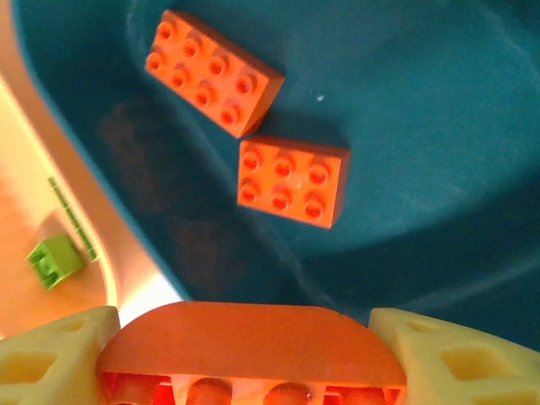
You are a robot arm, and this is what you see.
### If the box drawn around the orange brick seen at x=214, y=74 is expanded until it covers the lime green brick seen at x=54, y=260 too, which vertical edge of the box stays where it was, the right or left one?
right

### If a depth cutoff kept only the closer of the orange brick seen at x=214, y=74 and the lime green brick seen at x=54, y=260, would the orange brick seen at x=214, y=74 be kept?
yes

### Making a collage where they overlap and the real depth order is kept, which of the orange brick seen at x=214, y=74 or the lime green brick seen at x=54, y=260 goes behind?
the lime green brick

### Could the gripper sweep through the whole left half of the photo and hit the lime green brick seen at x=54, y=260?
yes

